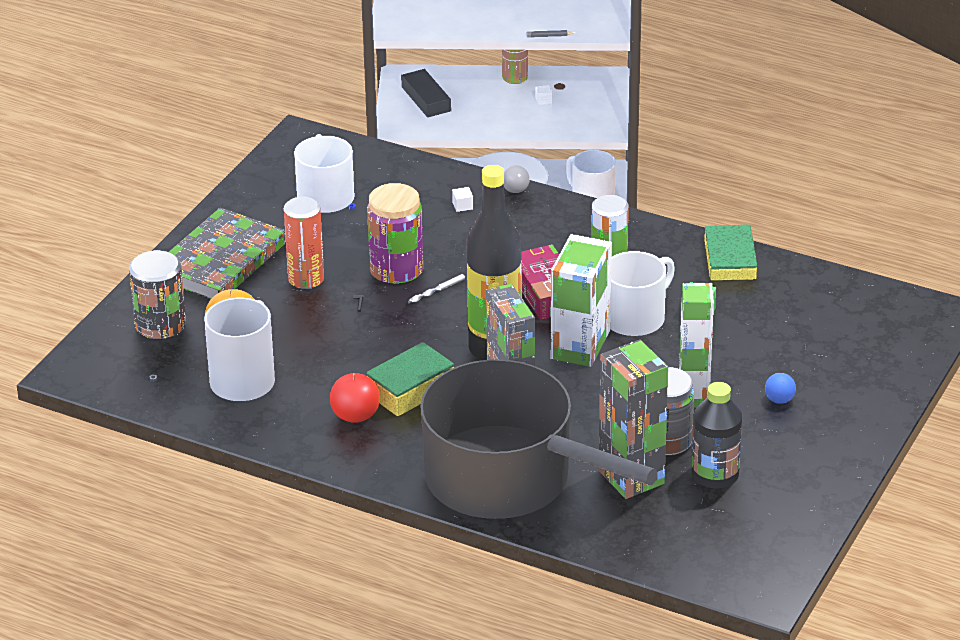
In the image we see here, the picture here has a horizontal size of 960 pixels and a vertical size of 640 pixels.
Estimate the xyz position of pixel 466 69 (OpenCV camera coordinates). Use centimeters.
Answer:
(-2.8, -51.4, 608.9)

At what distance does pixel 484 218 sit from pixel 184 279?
51.5 cm

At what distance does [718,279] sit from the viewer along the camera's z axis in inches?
171.59

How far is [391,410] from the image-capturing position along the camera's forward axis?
4.120 meters

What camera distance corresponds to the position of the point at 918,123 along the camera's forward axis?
6.355m

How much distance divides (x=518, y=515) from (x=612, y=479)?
0.463 ft

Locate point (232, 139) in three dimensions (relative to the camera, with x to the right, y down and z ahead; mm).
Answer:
(-528, -385, 6338)

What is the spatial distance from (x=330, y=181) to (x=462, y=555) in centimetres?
102.2

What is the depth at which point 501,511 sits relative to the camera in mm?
3934

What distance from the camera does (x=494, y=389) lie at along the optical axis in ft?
13.304

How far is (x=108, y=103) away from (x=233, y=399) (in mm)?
2426

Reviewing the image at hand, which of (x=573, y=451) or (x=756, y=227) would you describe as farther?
(x=756, y=227)

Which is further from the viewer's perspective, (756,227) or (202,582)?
(756,227)

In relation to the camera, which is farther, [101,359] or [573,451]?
[101,359]

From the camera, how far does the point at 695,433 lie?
3.955 meters

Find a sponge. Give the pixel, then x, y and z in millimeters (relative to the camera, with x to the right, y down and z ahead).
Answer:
(408, 377), at (-99, 80, 4121)

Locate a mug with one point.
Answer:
[325, 172]

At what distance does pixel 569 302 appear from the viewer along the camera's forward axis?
163.15 inches

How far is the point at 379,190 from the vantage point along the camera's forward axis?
14.186ft
